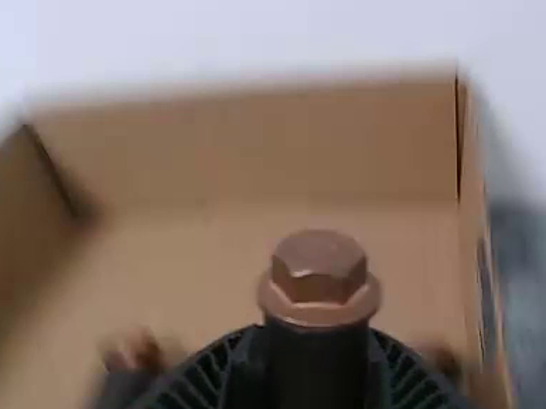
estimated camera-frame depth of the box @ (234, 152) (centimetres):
27.9
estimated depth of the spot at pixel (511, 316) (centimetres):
22.2
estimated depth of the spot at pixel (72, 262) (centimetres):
29.0
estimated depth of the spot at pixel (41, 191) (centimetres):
29.6
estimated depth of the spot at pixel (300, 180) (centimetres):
28.1
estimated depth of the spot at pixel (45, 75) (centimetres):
30.9
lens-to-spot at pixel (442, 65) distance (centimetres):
25.0
